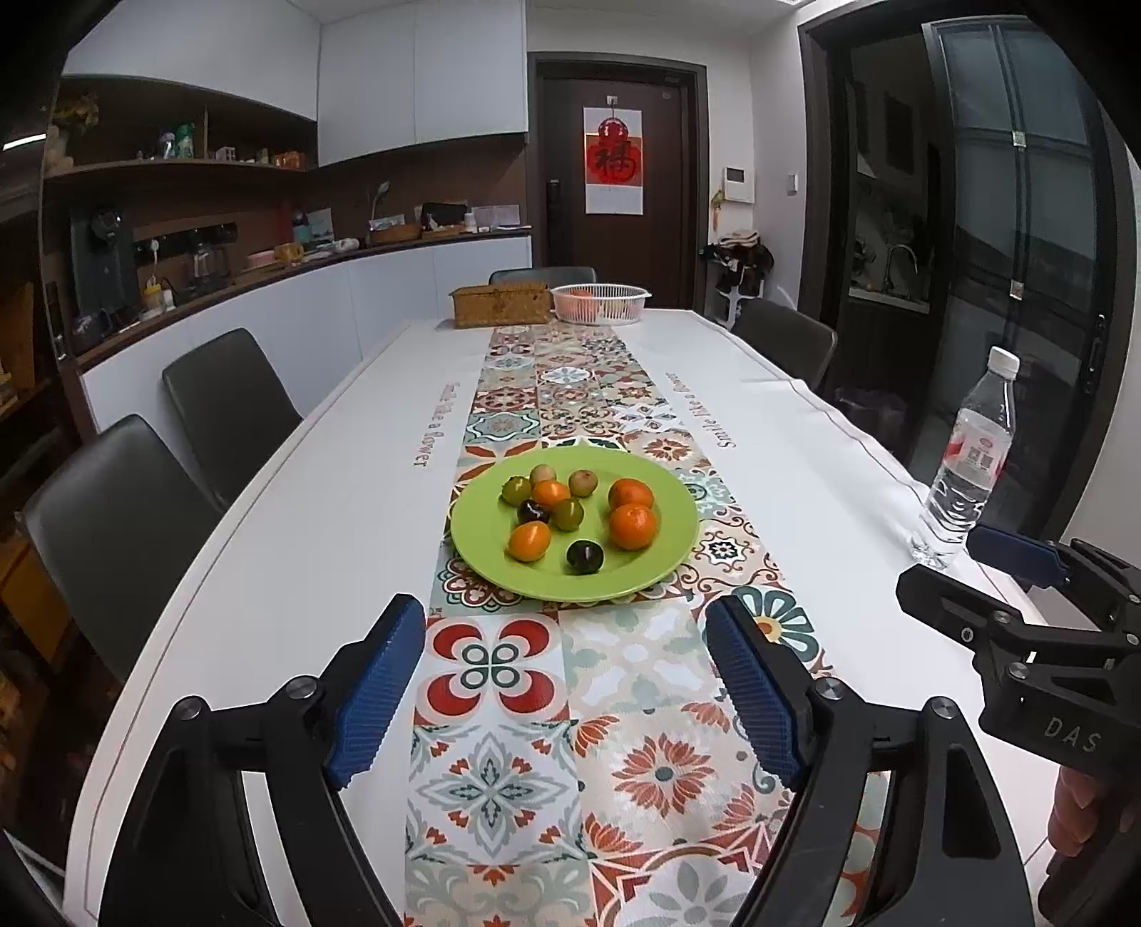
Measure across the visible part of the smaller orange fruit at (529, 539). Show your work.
Real span ≈ 3.4 cm
Endpoints: (522, 562), (536, 521)
Span in pixels = √((536 - 522)² + (562 - 521)²) = 43 px
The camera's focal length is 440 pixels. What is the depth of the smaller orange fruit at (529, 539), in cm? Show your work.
Depth = focal length · real span / span in pixels = 440 · 3.4 / 43 = 34.8 cm
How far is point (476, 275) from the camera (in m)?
1.830
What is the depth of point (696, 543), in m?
0.375
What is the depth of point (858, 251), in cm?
169.0
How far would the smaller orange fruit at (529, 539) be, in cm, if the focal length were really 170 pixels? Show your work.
Depth = focal length · real span / span in pixels = 170 · 3.4 / 43 = 13.4 cm
